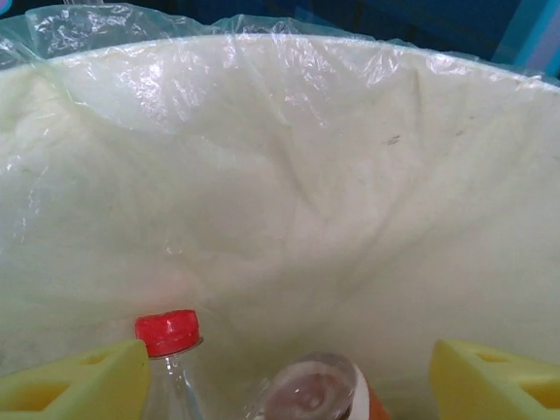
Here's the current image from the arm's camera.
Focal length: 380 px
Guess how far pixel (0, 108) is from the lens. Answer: The depth is 0.096 meters.
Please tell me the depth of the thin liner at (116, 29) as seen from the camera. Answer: That's 0.103 meters.
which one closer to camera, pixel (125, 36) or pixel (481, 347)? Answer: The closer one is pixel (481, 347).
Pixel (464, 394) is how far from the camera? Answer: 0.075 meters.
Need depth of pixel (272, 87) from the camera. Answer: It's roughly 0.111 meters from the lens.
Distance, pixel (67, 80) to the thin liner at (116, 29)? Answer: roughly 0.019 meters
